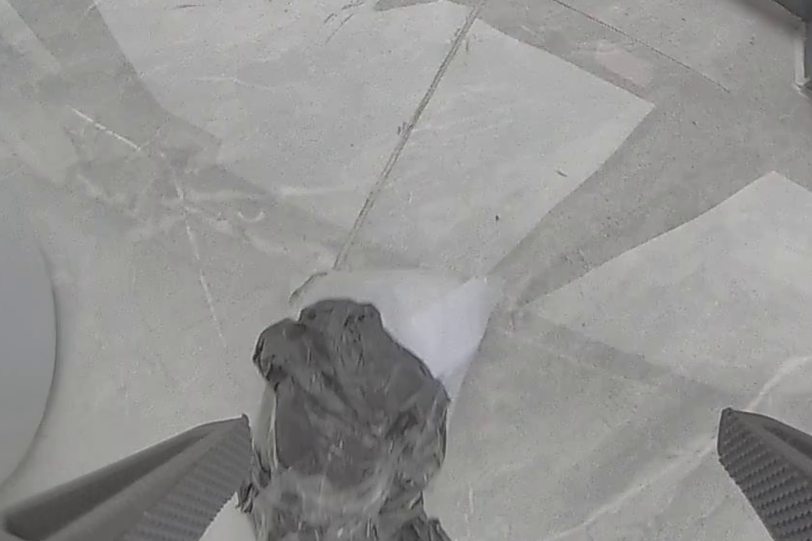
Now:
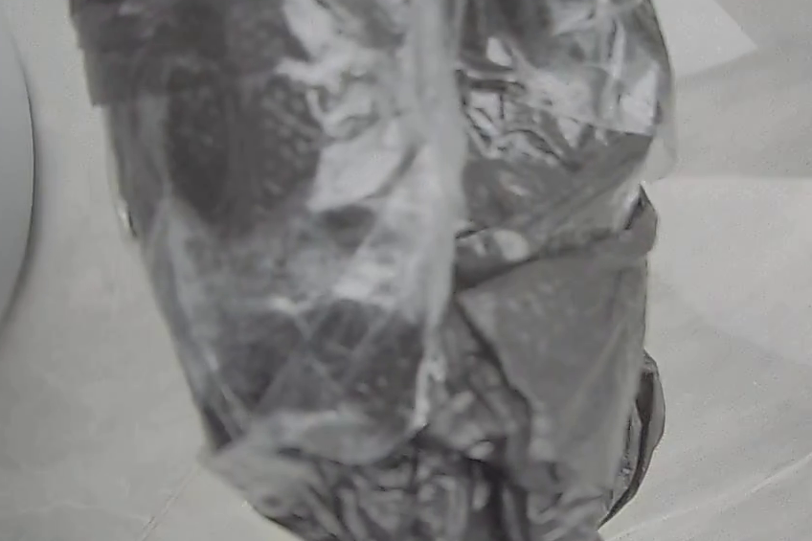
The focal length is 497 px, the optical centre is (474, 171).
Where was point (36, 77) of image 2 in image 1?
[51, 249]
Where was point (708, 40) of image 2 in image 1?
[519, 117]
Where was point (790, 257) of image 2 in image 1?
[645, 251]
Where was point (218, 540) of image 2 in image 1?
out of view
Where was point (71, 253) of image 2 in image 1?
[90, 373]
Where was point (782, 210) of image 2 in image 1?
[623, 218]
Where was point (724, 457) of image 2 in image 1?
[657, 430]
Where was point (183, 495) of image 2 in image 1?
out of view
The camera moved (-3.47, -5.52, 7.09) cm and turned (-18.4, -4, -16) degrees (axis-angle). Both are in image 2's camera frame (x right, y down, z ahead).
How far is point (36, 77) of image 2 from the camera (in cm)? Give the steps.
Same point in image 1: (51, 249)
Lens distortion: too large to triangulate
Depth by eye ~ 15.6 cm
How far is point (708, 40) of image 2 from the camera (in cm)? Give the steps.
Same point in image 1: (519, 117)
Lens distortion: too large to triangulate
Depth by eye ~ 20.3 cm
